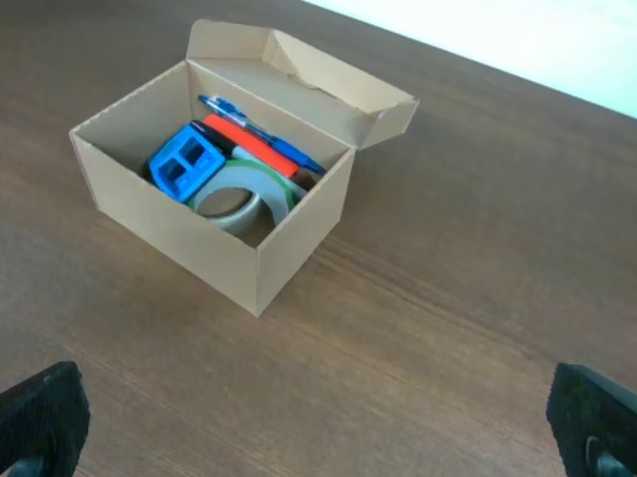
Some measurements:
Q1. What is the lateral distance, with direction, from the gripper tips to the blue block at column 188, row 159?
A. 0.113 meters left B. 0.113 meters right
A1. A. 0.113 meters left

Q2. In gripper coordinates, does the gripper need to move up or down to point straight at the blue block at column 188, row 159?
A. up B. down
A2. B. down

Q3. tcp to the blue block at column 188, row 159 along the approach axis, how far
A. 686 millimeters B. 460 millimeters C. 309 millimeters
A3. C. 309 millimeters

